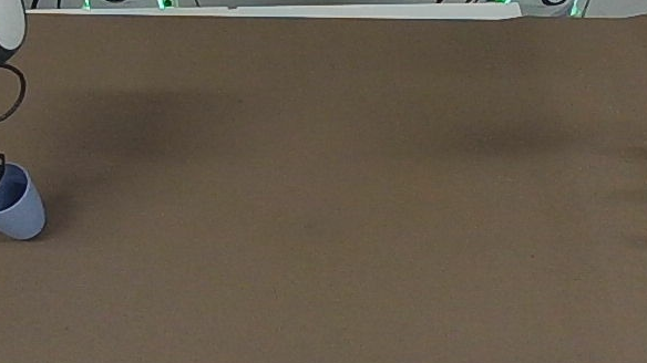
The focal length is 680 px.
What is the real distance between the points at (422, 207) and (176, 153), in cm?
38.9
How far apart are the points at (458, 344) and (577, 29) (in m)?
0.64
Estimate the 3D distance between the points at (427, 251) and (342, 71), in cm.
36.1
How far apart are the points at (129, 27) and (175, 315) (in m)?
0.56
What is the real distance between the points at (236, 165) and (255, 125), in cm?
8.4
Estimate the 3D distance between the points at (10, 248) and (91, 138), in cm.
20.8
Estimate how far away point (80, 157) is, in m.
1.05
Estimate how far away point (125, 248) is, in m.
0.96
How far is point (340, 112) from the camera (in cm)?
111.7
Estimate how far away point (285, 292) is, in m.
0.93
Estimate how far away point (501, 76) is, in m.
1.17
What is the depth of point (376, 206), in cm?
101.5
